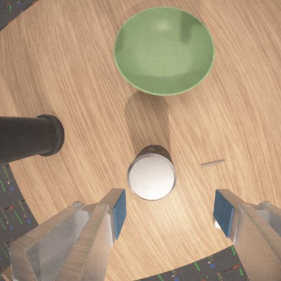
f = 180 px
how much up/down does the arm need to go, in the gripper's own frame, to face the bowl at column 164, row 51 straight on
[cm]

up: 20.9 cm

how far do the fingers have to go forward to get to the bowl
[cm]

21.8 cm

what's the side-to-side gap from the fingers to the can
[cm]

left: 1.7 cm

